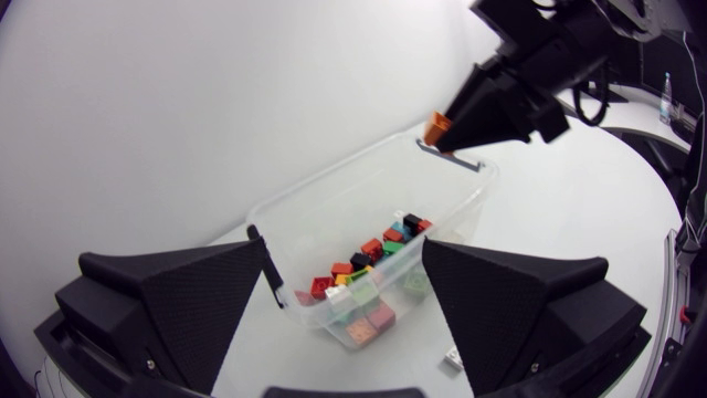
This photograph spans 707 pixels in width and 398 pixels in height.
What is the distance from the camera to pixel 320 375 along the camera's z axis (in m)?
0.26

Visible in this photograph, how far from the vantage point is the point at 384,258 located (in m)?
0.38

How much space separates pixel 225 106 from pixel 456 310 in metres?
0.56

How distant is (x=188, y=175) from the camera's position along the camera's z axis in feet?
1.62

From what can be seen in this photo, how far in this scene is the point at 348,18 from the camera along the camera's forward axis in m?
0.58

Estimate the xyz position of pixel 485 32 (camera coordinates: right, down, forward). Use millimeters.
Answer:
(733, -760, 973)

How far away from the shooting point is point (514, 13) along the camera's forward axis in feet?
0.37

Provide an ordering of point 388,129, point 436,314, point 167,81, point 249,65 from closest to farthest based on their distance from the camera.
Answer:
point 436,314, point 167,81, point 249,65, point 388,129

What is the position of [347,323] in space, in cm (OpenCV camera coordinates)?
(0.5, 15.1, 23.5)

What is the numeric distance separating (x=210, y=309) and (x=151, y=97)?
528 millimetres

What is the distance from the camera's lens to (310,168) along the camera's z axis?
67.9 cm

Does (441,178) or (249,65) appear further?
(249,65)

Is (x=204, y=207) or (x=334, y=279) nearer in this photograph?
(x=334, y=279)

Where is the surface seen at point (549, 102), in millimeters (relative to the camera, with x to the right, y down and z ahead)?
(116, -44, 100)

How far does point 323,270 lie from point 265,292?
11.9 centimetres

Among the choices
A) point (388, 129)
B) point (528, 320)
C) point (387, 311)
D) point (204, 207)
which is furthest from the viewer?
point (388, 129)

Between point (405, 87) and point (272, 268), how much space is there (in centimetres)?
74.4

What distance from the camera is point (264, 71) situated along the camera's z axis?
0.52 meters

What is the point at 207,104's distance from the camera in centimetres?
46.9

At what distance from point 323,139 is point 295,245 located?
0.38 metres

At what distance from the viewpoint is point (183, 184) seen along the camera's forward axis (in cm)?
49.2

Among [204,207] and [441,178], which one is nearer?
[441,178]
